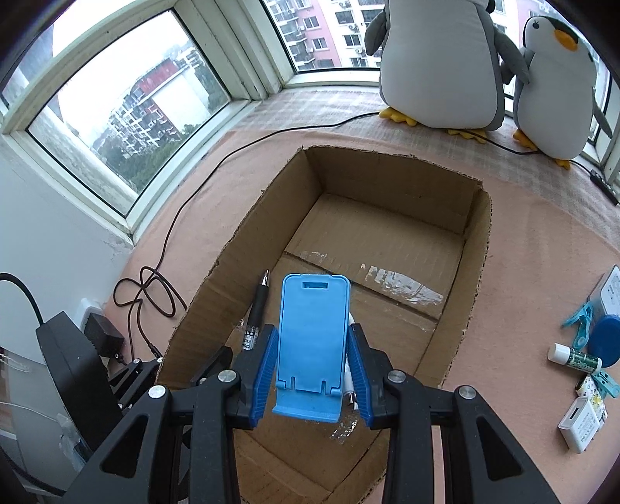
(1) How much farther from the camera is the spot at (395, 100) than the blue plastic phone stand located at (312, 341) (cm)?
Solution: Roughly 13.1 cm.
(2) Please compare the spot at (159, 382) and the spot at (275, 233) and say which is nearer to the camera.
Solution: That's the spot at (159, 382).
(3) Would the spot at (352, 231) be more than 50 cm from the camera in this shot?
Solution: no
(4) checking depth order, the spot at (332, 284) or the spot at (297, 423) nearer the camera?
Solution: It's the spot at (332, 284).
(5) What is the distance between the camera and the spot at (336, 153) (cm)?
Solution: 19.3 cm from the camera.
(6) How much distance lies between the spot at (297, 423) and the blue plastic phone stand located at (312, 341), point to point (cm)?
Solution: Approximately 9.8 cm.
(7) Checking: how far is the spot at (332, 284) from the spot at (275, 233) (cm)?
Solution: Approximately 11.2 cm.
